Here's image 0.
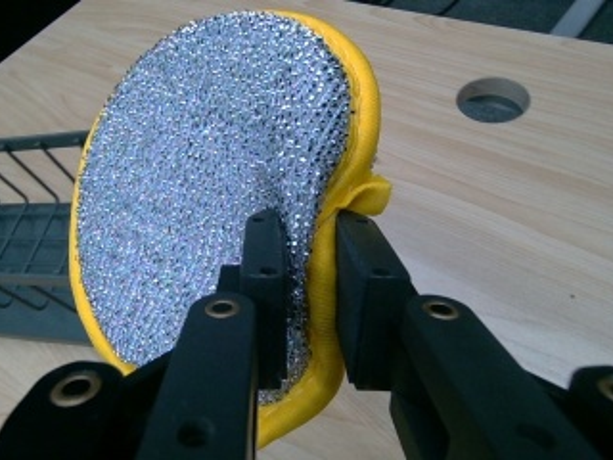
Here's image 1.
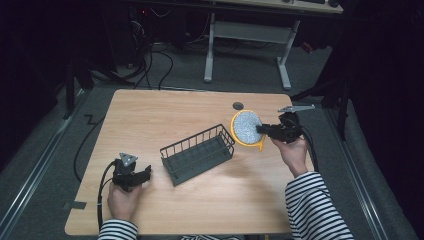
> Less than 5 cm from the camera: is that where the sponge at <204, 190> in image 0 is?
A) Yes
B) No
B
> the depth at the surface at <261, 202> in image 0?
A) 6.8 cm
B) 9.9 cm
B
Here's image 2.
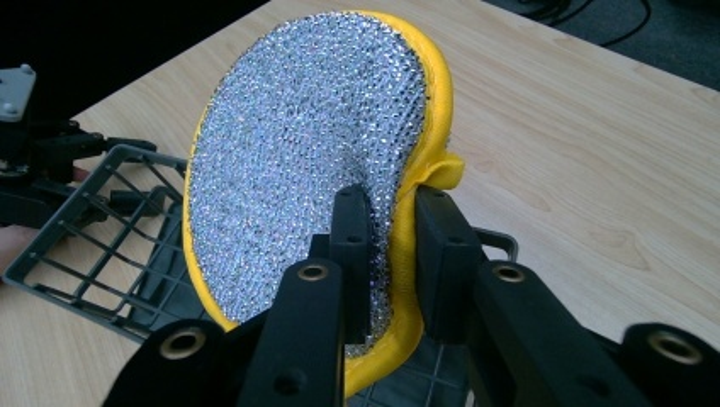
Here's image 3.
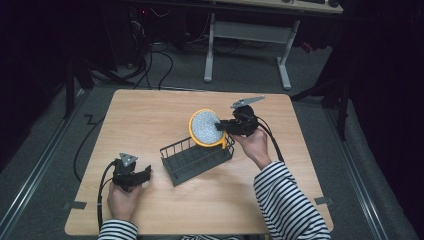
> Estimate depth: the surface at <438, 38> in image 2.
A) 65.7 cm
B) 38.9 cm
B
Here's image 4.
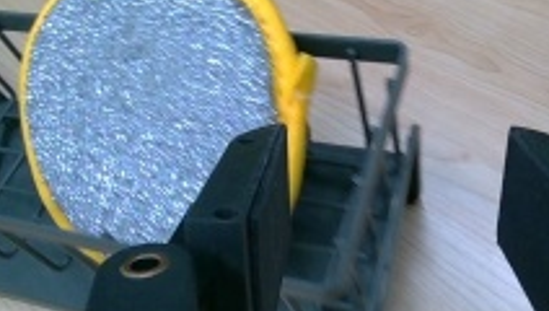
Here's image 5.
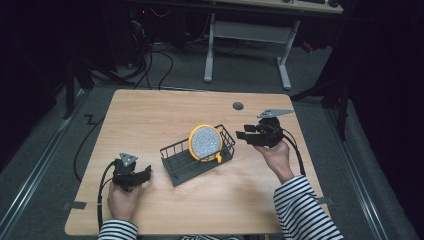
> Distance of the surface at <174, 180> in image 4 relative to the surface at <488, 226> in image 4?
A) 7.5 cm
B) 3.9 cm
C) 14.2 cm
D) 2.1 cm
C
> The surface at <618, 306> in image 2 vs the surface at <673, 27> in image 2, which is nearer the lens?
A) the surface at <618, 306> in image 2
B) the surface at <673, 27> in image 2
A
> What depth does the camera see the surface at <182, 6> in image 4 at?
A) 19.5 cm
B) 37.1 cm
A
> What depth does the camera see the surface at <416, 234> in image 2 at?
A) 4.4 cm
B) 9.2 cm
B
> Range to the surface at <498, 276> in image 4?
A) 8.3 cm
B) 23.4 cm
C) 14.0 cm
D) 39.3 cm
B
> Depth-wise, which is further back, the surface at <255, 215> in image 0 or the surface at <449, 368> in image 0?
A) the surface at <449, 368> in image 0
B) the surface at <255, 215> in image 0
B
